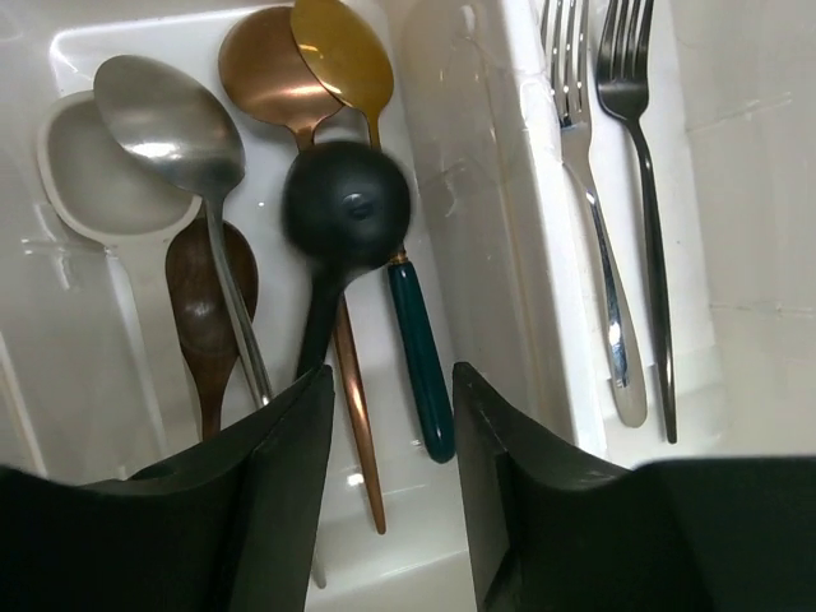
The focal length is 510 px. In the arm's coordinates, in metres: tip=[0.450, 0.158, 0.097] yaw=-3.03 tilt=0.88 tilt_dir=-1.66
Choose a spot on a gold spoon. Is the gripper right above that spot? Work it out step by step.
Gold spoon: at (341, 50)
Where the gripper would land: (365, 355)
Error right in the image ≈ -0.011 m
Error up in the image ≈ 0.111 m
Image right, in the arm's axes = (cos(yaw), sin(yaw)) = (cos(-3.03), sin(-3.03)) = (-0.994, -0.111)
Image up, in the arm's axes = (-sin(yaw), cos(yaw)) = (0.111, -0.994)
Move = error right × image right + error up × image up = -0.011 × (-0.994, -0.111) + 0.111 × (0.111, -0.994) = (0.023, -0.109) m
Goal = tip + move = (0.450, 0.158) + (0.023, -0.109) = (0.473, 0.049) m
Length of the move = √(0.023² + (-0.109)²) = 0.111 m
Lined up (within 0.02 m)? 0.111 ≥ 0.02, so no
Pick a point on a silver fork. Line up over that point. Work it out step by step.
Silver fork: at (568, 54)
Where the gripper would land: (365, 355)
Error right in the image ≈ 0.088 m
Error up in the image ≈ 0.127 m
Image right, in the arm's axes = (cos(yaw), sin(yaw)) = (cos(-3.03), sin(-3.03)) = (-0.994, -0.111)
Image up, in the arm's axes = (-sin(yaw), cos(yaw)) = (0.111, -0.994)
Move = error right × image right + error up × image up = 0.088 × (-0.994, -0.111) + 0.127 × (0.111, -0.994) = (-0.073, -0.136) m
Goal = tip + move = (0.450, 0.158) + (-0.073, -0.136) = (0.377, 0.022) m
Length of the move = √((-0.073)² + (-0.136)²) = 0.154 m
Already lined up (within 0.02 m)? 0.154 ≥ 0.02, so no
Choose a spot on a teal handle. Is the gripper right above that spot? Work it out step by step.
Teal handle: at (426, 375)
Where the gripper would land: (365, 355)
Error right in the image ≈ 0.023 m
Error up in the image ≈ -0.008 m
Image right, in the arm's axes = (cos(yaw), sin(yaw)) = (cos(-3.03), sin(-3.03)) = (-0.994, -0.111)
Image up, in the arm's axes = (-sin(yaw), cos(yaw)) = (0.111, -0.994)
Move = error right × image right + error up × image up = 0.023 × (-0.994, -0.111) + (-0.008) × (0.111, -0.994) = (-0.024, 0.005) m
Goal = tip + move = (0.450, 0.158) + (-0.024, 0.005) = (0.426, 0.163) m
Length of the move = √((-0.024)² + 0.005²) = 0.025 m
Lined up (within 0.02 m)? 0.025 ≥ 0.02, so no
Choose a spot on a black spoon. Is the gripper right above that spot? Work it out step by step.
Black spoon: at (347, 194)
Where the gripper would land: (365, 355)
Error right in the image ≈ -0.010 m
Error up in the image ≈ 0.057 m
Image right, in the arm's axes = (cos(yaw), sin(yaw)) = (cos(-3.03), sin(-3.03)) = (-0.994, -0.111)
Image up, in the arm's axes = (-sin(yaw), cos(yaw)) = (0.111, -0.994)
Move = error right × image right + error up × image up = -0.010 × (-0.994, -0.111) + 0.057 × (0.111, -0.994) = (0.016, -0.056) m
Goal = tip + move = (0.450, 0.158) + (0.016, -0.056) = (0.466, 0.102) m
Length of the move = √(0.016² + (-0.056)²) = 0.058 m
Lined up (within 0.02 m)? 0.058 ≥ 0.02, so no
